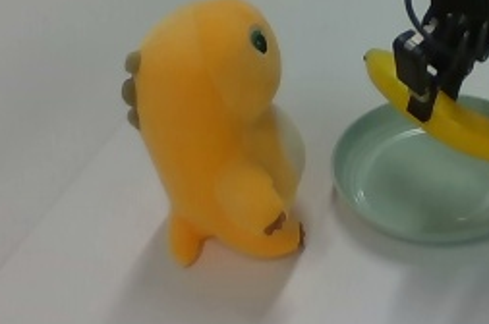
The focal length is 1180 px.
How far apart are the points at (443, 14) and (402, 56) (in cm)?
4.7
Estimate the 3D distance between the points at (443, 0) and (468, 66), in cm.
10.3
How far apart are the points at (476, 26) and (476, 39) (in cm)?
1.4
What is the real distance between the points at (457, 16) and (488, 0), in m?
0.035
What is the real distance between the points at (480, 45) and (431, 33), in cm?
6.6
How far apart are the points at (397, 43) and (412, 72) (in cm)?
2.8
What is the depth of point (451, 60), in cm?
95.8
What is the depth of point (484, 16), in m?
0.917
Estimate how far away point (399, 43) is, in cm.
92.9
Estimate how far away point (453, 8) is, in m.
0.915
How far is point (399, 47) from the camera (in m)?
0.929
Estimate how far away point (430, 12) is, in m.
0.931
